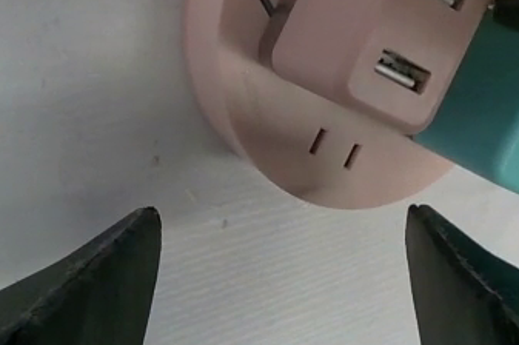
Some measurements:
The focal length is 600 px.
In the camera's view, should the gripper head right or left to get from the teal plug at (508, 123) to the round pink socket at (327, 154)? Left.
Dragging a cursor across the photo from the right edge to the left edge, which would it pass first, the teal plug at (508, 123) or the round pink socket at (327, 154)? The teal plug.
